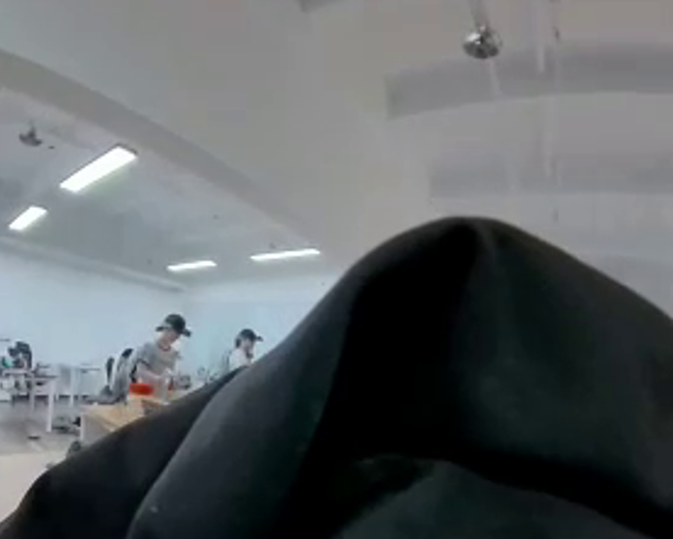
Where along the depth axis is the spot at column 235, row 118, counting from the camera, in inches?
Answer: 73.5 inches
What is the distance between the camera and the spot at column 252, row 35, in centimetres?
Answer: 197.2 centimetres
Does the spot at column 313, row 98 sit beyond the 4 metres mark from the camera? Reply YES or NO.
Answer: NO
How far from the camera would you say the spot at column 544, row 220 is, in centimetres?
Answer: 475.0 centimetres
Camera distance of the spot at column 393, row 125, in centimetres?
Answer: 371.5 centimetres
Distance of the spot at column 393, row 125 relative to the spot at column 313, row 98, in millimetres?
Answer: 1378 millimetres
